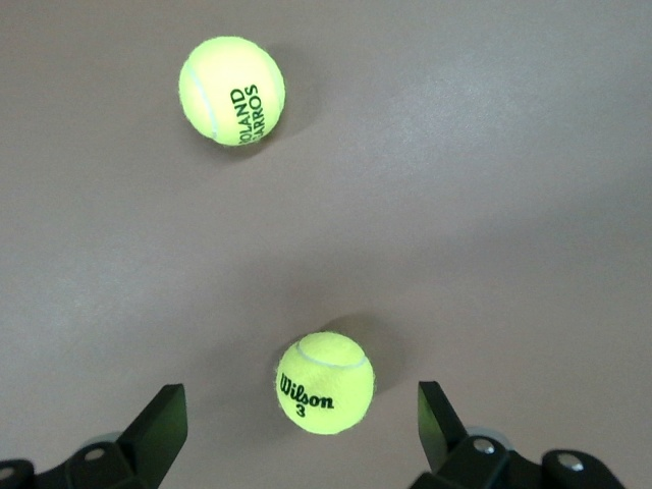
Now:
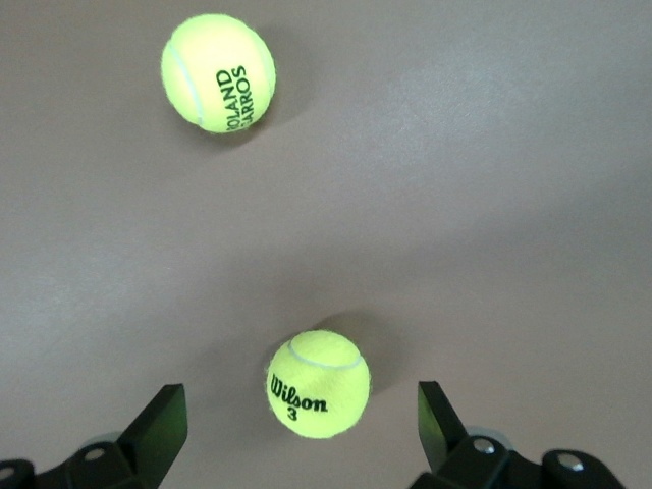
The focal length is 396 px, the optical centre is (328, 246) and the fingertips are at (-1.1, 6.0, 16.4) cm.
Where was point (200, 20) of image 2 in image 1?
[215, 42]
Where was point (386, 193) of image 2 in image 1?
[389, 201]
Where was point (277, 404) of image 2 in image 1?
[286, 402]
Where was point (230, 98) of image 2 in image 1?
[243, 114]
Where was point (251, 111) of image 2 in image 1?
[262, 126]
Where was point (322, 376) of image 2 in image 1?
[328, 375]
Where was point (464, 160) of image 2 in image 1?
[463, 170]
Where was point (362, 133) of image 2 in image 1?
[366, 145]
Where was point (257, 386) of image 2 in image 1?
[267, 385]
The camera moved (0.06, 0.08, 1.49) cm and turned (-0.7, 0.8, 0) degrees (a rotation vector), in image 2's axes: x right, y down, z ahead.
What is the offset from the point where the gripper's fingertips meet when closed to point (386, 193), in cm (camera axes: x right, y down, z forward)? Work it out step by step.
Same point in image 1: (389, 201)
Lens distortion: small
Without the rotation = (389, 201) rotated by (0.7, -0.8, 0) degrees = (383, 196)
Disparity in x = 383 - 386 = -3 px, too small to triangulate
Estimated depth ≈ 27.9 cm
Right of the camera = (x - centre x) * depth / focal length = (386 - 328) * 27.9 / 396 = 4.1 cm
Down from the camera = (y - centre y) * depth / focal length = (193 - 246) * 27.9 / 396 = -3.7 cm
Offset = (right, down, depth) - fingertips = (4.1, -3.7, 27.9) - (-1.1, 6.0, 16.4) = (5.2, -9.7, 11.5) cm
Between the fingers? no
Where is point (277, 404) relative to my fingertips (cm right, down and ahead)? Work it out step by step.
Same point in image 1: (286, 402)
Lens distortion: small
Without the rotation = (286, 402) rotated by (0.7, -0.8, 0) degrees = (281, 397)
Disparity in y = 397 - 404 = -7 px, too small to triangulate
Estimated depth ≈ 24.1 cm
Right of the camera = (x - centre x) * depth / focal length = (277 - 328) * 24.1 / 396 = -3.1 cm
Down from the camera = (y - centre y) * depth / focal length = (404 - 246) * 24.1 / 396 = 9.6 cm
Offset = (right, down, depth) - fingertips = (-3.1, 9.6, 24.1) - (-1.1, 6.0, 16.4) = (-2.0, 3.6, 7.7) cm
Between the fingers? no
